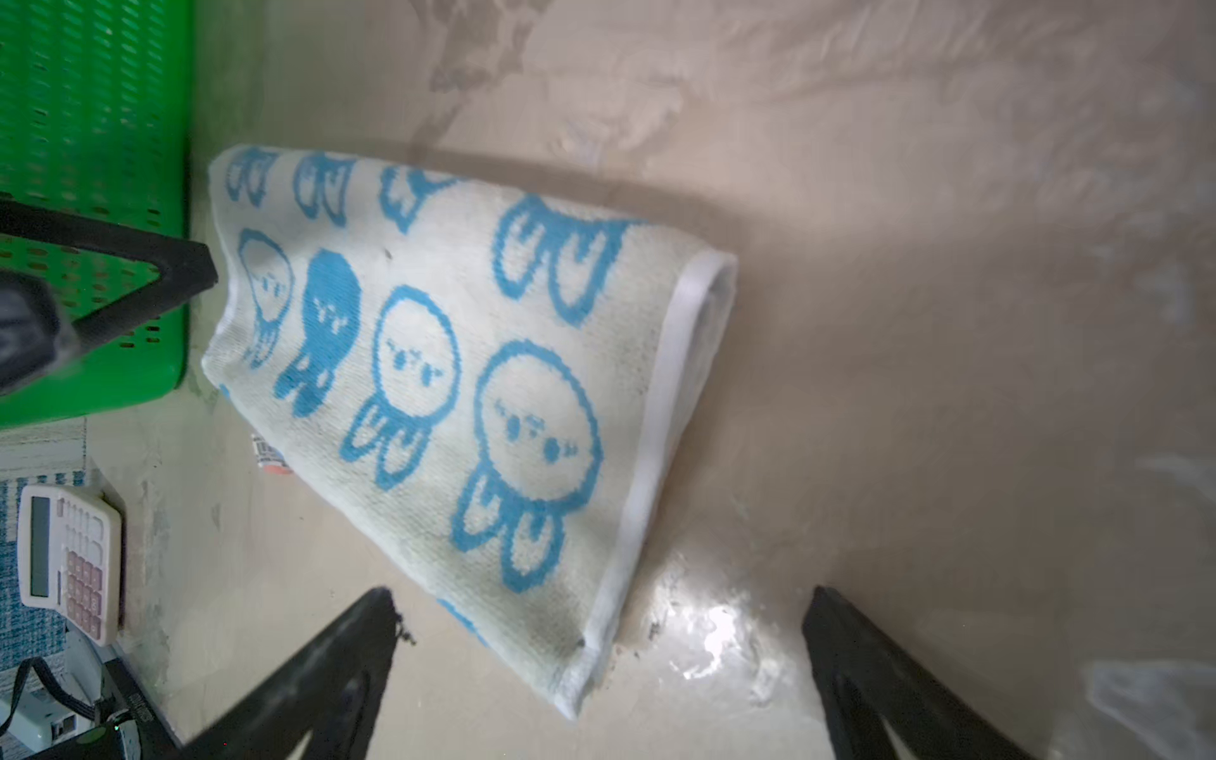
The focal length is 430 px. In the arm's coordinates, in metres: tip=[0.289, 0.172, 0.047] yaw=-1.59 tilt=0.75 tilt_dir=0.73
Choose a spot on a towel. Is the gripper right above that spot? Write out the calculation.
Towel: at (466, 339)
Where the gripper would land: (653, 571)
Error right in the picture ≈ -0.055 m
Error up in the picture ≈ 0.063 m
Picture right, in the arm's axes = (cos(yaw), sin(yaw)) = (cos(-1.59), sin(-1.59)) = (-0.019, -1.000)
Picture up, in the arm's axes = (-sin(yaw), cos(yaw)) = (1.000, -0.019)
Move = error right * picture right + error up * picture up = -0.055 * (-0.019, -1.000) + 0.063 * (1.000, -0.019) = (0.064, 0.054) m
Target = tip + move = (0.289, 0.172) + (0.064, 0.054) = (0.353, 0.226) m
Length of the move = sqrt(0.064^2 + 0.054^2) = 0.084 m
Lined up (within 0.02 m)? 0.084 >= 0.02, so no
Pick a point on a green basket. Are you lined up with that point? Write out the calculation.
Green basket: at (95, 59)
Where the gripper would land: (653, 571)
Error right in the picture ≈ -0.335 m
Error up in the picture ≈ 0.238 m
Picture right, in the arm's axes = (cos(yaw), sin(yaw)) = (cos(-1.59), sin(-1.59)) = (-0.019, -1.000)
Picture up, in the arm's axes = (-sin(yaw), cos(yaw)) = (1.000, -0.019)
Move = error right * picture right + error up * picture up = -0.335 * (-0.019, -1.000) + 0.238 * (1.000, -0.019) = (0.244, 0.330) m
Target = tip + move = (0.289, 0.172) + (0.244, 0.330) = (0.533, 0.502) m
Length of the move = sqrt(0.244^2 + 0.330^2) = 0.410 m
Lined up (within 0.02 m)? 0.410 >= 0.02, so no
